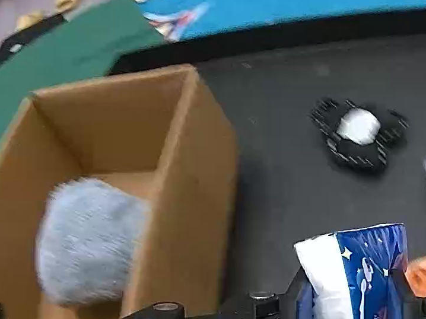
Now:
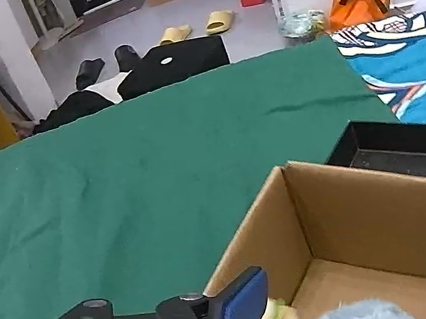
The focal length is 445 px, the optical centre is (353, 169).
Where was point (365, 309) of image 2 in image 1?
[76, 189]
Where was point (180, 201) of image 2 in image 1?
hidden
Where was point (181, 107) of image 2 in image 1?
[8, 82]
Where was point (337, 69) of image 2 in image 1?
[126, 14]
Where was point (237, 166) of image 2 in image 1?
hidden
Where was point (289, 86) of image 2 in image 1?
[89, 40]
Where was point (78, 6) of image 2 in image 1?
out of view
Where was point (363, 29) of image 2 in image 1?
out of view
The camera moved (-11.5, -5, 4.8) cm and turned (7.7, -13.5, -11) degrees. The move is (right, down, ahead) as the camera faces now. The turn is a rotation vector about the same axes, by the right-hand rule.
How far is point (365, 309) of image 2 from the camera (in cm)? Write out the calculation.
Same point in image 1: (76, 189)
Lens distortion: too large to triangulate
Depth ≈ 20.8 cm
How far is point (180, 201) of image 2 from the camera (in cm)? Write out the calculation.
Same point in image 1: hidden, so can't triangulate
Depth ≈ 42.4 cm
